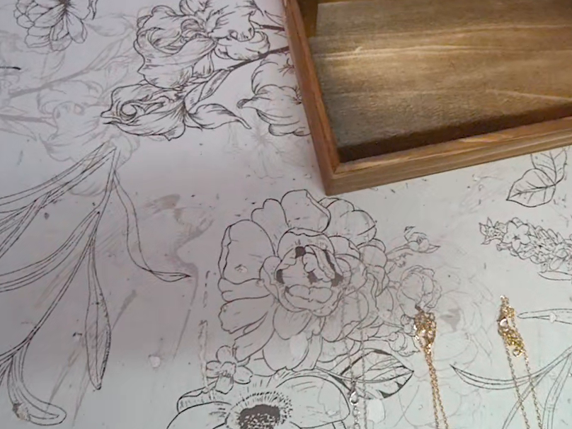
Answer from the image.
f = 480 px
Quick one: depth of the stand seen at [484, 59]? Report lengths in cm. Just the number.
34.7
From the camera, how far is the point at [216, 59]? Report lengths in cm. Just the number.
34.8
Which of the point at [94, 6] or the point at [335, 221] is the shorter distance from the camera?
point at [335, 221]
Looking at this photo, what's the depth of the point at [27, 260]? Report lengths in cm. Just the number.
30.6
What distance separates the point at [30, 195] from the camera? Report lengths in cm. Just the number.
31.7
